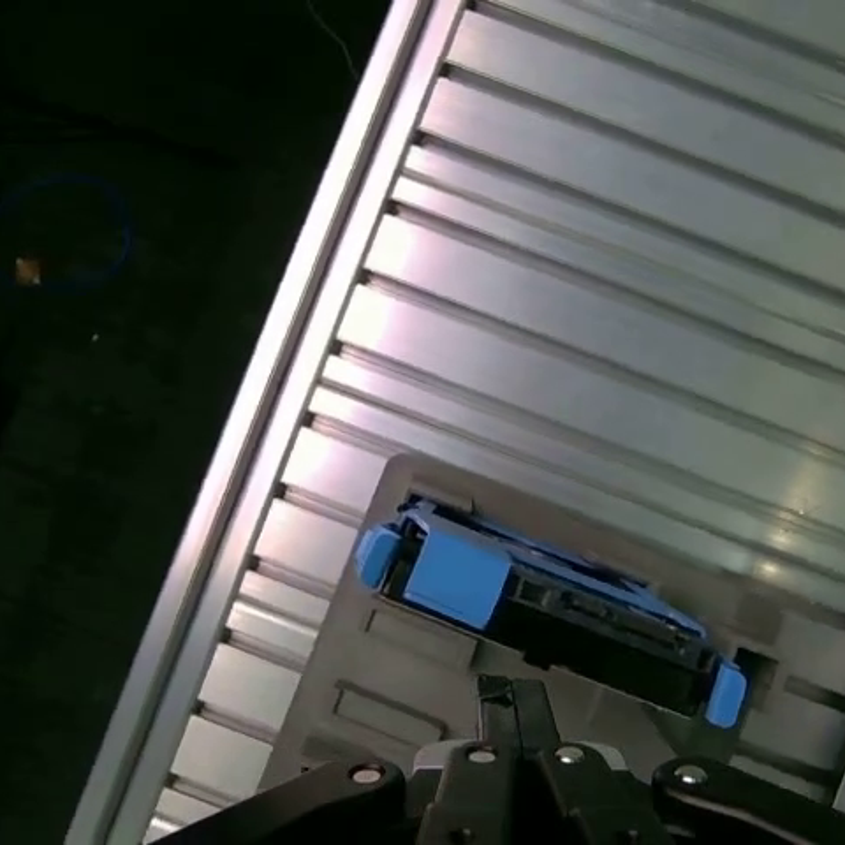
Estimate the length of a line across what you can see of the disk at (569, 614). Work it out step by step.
Actual span ≈ 11.6 cm
Edge pixels: (368, 531), (747, 688)
Span in the image = sqrt((747 - 368)^2 + (688 - 531)^2) = 410 px
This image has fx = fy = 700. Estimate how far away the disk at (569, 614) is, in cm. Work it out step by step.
Distance = focal length * actual span / span in the image = 700 * 11.6 / 410 = 19.8 cm
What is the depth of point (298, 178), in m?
1.15
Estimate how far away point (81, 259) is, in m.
1.15
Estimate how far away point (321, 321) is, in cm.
36.1
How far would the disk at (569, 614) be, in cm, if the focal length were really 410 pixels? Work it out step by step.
Distance = focal length * actual span / span in the image = 410 * 11.6 / 410 = 11.6 cm
